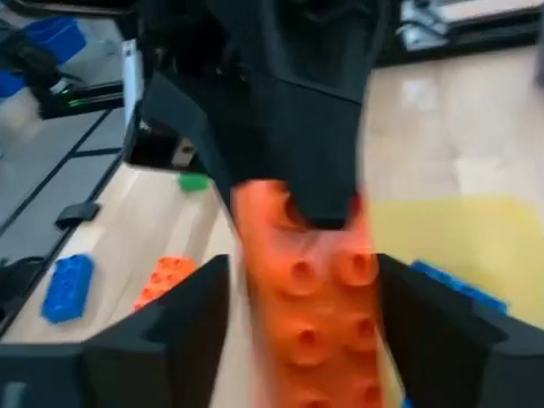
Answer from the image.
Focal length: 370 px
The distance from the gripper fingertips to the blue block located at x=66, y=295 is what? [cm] ~30.1 centimetres
